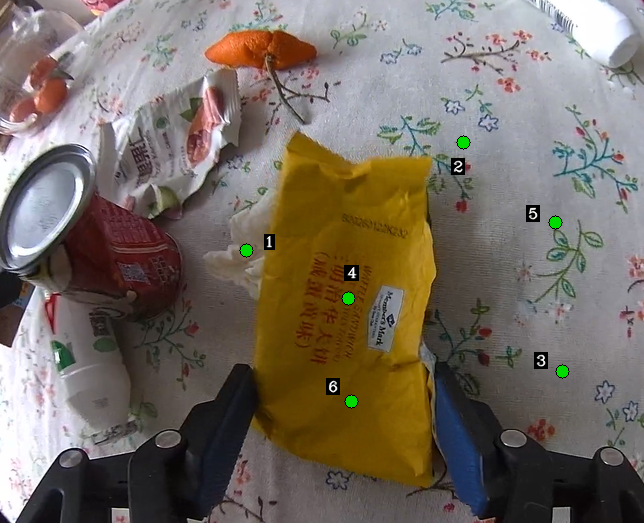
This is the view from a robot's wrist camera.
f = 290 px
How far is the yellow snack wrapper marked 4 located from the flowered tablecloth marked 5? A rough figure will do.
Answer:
10 cm
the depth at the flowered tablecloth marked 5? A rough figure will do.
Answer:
11 cm
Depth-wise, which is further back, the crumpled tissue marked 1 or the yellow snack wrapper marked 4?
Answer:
The crumpled tissue
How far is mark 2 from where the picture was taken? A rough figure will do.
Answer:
13 cm
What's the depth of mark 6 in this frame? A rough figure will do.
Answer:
10 cm
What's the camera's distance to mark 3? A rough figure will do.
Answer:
10 cm
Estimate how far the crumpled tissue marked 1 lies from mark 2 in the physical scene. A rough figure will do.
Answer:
11 cm
